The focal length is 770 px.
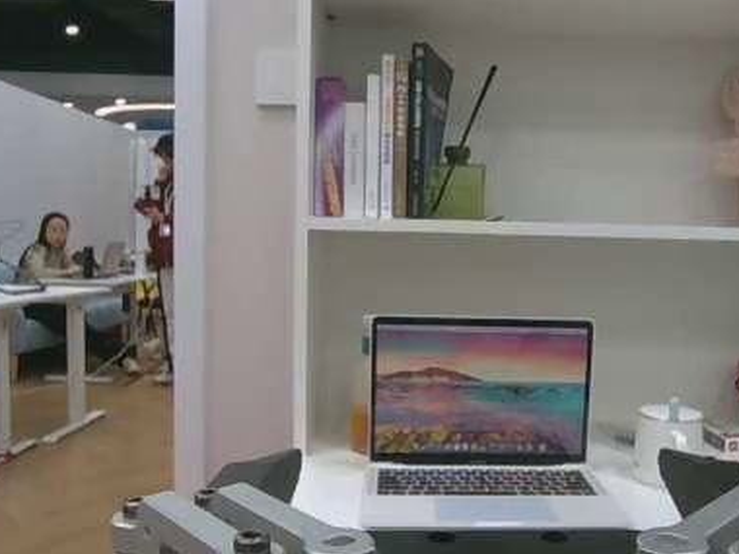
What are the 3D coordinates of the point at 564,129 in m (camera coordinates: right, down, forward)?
(0.335, -0.253, 1.288)

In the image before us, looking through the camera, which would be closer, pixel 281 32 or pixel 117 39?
pixel 281 32

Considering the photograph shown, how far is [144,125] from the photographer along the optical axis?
20.368 ft

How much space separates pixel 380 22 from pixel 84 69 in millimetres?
5651

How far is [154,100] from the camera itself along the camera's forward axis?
626.7 cm

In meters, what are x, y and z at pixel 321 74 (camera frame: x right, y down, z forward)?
(-0.072, -0.315, 1.212)

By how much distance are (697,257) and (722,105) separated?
265 millimetres

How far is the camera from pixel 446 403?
1028 mm

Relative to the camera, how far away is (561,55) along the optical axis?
4.198ft

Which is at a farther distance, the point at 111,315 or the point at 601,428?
the point at 111,315

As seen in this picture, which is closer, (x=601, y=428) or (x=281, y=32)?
(x=601, y=428)

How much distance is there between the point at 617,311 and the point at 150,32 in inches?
223.67

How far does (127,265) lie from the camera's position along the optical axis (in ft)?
18.19

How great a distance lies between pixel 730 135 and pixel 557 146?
0.990 ft

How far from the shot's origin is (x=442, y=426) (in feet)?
3.38

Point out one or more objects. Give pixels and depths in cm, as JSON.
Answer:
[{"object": "laptop", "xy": [479, 420], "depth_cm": 102.9}]

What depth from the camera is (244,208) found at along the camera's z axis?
4.413 ft

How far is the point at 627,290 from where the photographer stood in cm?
129.9
